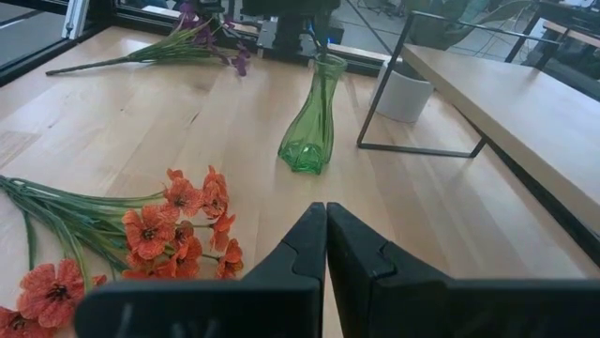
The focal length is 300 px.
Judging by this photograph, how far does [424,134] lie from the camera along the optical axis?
50.7cm

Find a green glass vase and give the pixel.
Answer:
[309, 127]

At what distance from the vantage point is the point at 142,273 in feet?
0.68

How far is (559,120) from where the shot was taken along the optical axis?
0.814ft

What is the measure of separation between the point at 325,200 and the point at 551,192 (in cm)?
19.9

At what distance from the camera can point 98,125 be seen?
349 mm

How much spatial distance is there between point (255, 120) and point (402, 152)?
0.22m

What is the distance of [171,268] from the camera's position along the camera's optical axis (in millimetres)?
202

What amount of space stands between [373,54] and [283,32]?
9.40 inches

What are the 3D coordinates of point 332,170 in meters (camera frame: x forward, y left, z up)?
(0.379, -0.038, -0.002)

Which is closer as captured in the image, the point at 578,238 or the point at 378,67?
the point at 578,238

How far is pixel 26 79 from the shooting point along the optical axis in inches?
15.42

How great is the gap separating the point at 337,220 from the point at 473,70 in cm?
30.7

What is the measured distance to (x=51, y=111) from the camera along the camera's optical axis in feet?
1.16

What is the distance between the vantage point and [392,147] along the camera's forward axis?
44.5cm

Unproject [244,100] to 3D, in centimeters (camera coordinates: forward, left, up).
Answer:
(46.8, 8.8, 10.3)

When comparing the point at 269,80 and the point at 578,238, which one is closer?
the point at 578,238

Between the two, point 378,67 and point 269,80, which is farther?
point 378,67
